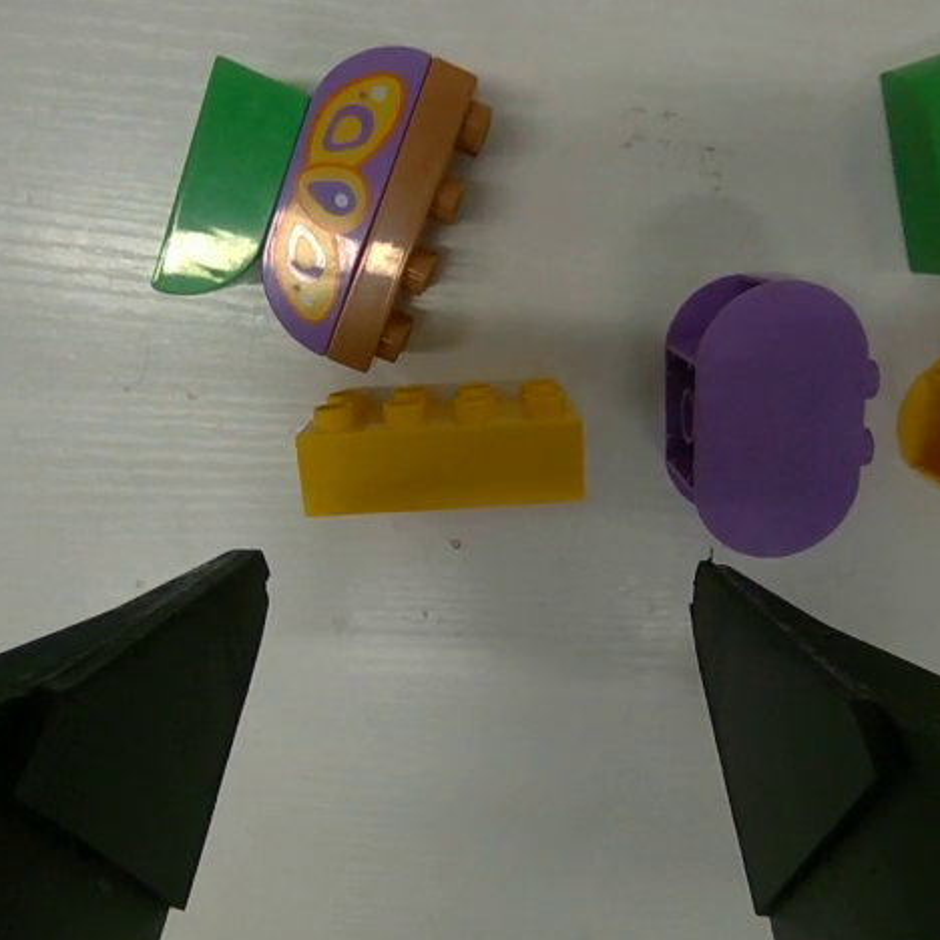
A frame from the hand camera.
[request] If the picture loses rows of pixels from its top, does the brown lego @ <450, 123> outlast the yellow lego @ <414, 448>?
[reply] no
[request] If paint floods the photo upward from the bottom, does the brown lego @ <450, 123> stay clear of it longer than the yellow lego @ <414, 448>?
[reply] yes
